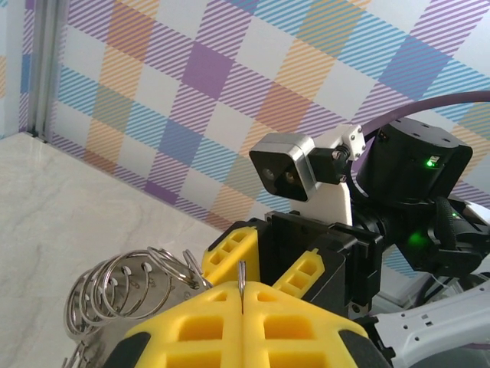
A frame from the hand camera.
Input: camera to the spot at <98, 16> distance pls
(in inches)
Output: 23.9 inches
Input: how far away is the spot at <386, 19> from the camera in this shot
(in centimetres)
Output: 51.9 centimetres
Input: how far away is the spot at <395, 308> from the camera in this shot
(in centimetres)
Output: 74.9 centimetres
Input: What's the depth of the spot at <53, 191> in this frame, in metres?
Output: 0.580 metres
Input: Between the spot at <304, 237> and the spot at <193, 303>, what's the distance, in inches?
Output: 5.8 inches
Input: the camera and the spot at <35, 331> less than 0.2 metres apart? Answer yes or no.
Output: no
